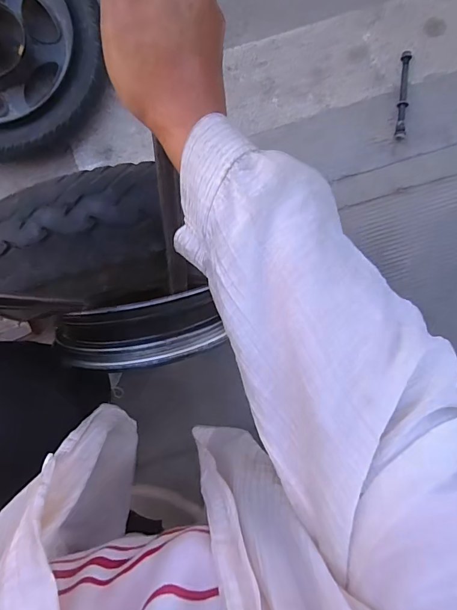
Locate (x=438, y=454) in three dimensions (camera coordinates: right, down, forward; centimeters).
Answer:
(9.6, 6.8, 18.3)

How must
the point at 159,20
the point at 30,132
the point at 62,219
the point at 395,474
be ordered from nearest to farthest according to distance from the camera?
the point at 395,474 < the point at 159,20 < the point at 62,219 < the point at 30,132

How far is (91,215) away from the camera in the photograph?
0.323 metres

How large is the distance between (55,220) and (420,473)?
0.305 m

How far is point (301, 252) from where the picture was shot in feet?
0.666

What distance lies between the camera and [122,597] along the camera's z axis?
0.639 feet

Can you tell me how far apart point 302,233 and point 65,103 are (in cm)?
58.2

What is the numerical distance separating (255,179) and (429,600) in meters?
0.197

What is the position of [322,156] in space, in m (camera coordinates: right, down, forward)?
(0.166, -0.262, 0.707)

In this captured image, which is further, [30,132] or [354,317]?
[30,132]

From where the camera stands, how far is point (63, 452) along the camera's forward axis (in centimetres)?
26.2

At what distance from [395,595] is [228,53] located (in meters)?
0.768

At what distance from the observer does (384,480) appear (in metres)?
0.182

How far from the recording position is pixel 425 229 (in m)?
0.739

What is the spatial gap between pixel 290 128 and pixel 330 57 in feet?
0.449

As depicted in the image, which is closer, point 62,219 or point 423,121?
point 62,219

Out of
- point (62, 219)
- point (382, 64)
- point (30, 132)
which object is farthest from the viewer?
point (382, 64)

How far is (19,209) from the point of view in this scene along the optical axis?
34.1 centimetres

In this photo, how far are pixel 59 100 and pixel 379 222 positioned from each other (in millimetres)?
569

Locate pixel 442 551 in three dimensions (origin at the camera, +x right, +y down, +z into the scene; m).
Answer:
(0.084, 0.097, 0.158)

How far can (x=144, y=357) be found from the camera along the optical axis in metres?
0.416

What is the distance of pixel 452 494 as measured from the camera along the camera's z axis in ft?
0.563
